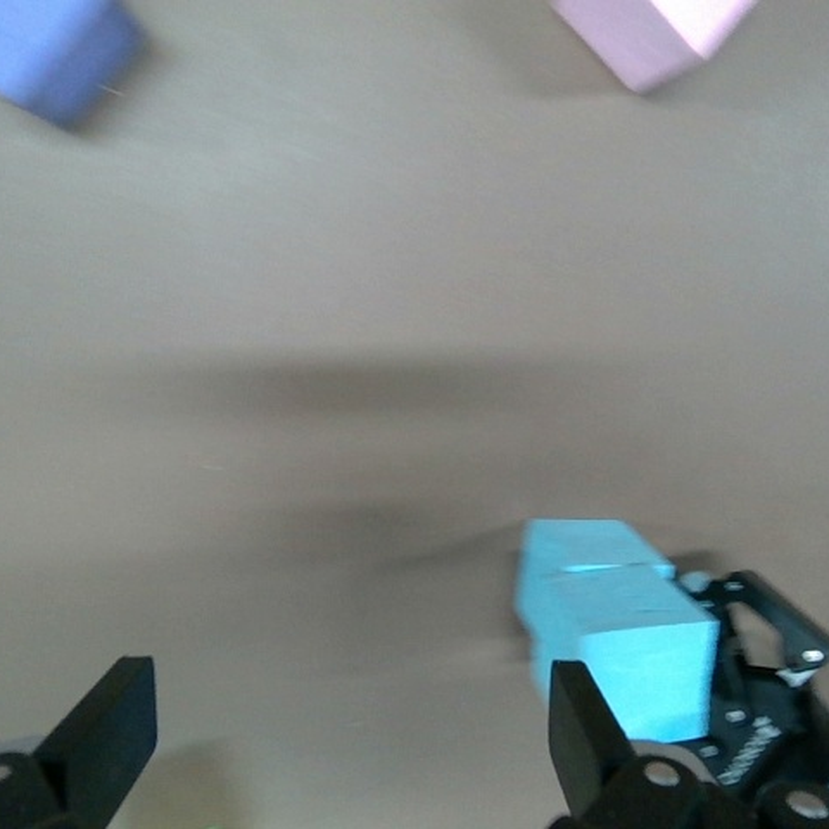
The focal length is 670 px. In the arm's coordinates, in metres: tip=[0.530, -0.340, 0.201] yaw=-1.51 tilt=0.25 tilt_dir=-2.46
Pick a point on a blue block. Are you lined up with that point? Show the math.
Blue block: pixel (49, 56)
Spot straight below the gripper: (320, 427)
Gap right in the image ≈ -0.094 m
Gap up in the image ≈ 0.170 m
Image right, in the arm's axes = (cos(yaw), sin(yaw)) = (cos(-1.51), sin(-1.51)) = (0.061, -0.998)
Image up, in the arm's axes = (-sin(yaw), cos(yaw)) = (0.998, 0.061)
Move = gap right × image right + gap up × image up = -0.094 × (0.061, -0.998) + 0.170 × (0.998, 0.061) = (0.164, 0.104) m
New position = tip + move = (0.530, -0.340) + (0.164, 0.104) = (0.694, -0.236) m
Length of the move = √(0.164² + 0.104²) = 0.194 m
Lined up (within 0.02 m)? 0.194 ≥ 0.02, so no
